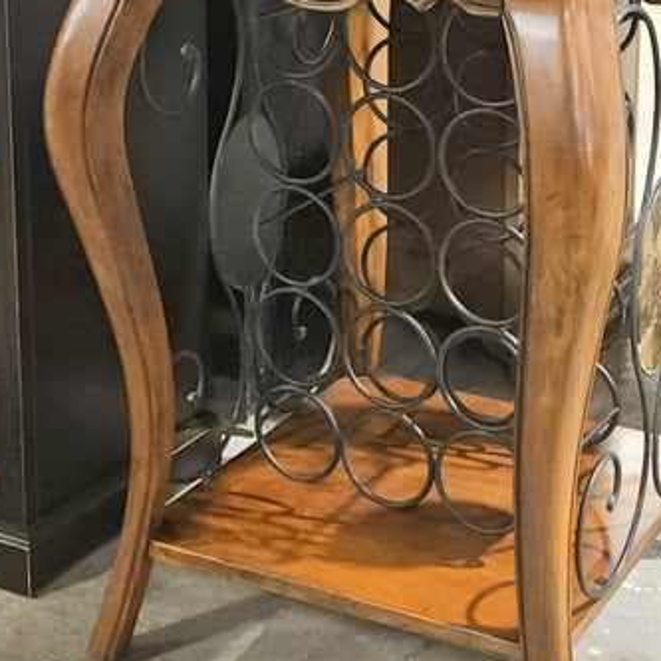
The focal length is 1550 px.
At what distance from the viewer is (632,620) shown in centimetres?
189

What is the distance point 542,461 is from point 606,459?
34 cm

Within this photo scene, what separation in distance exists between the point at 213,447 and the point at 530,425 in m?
0.86

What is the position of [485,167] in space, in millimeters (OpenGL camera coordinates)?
(226, 238, -2255)

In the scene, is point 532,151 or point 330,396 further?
point 330,396

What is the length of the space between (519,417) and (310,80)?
35.0 inches

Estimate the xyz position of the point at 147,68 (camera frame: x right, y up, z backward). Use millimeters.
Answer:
(-235, 338, -2004)

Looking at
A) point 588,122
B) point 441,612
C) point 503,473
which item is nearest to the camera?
point 588,122

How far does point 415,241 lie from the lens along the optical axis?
236 cm

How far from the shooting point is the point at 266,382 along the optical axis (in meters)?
2.32

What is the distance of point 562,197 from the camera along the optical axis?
1331 millimetres

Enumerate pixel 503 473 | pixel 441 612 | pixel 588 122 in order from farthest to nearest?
pixel 503 473 → pixel 441 612 → pixel 588 122

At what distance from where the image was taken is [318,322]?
2.39 meters

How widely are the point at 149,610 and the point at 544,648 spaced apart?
602 millimetres

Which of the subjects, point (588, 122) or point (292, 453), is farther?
point (292, 453)

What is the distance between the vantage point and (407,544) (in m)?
1.78

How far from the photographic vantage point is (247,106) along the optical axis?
2.21m

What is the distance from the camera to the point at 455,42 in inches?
86.6

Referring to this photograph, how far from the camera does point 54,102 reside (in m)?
1.58

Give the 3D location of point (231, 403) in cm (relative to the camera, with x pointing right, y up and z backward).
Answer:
(-15, -11, -231)

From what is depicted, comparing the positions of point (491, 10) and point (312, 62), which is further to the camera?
point (312, 62)

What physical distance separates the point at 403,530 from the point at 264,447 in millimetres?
238

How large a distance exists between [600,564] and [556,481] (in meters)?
0.33
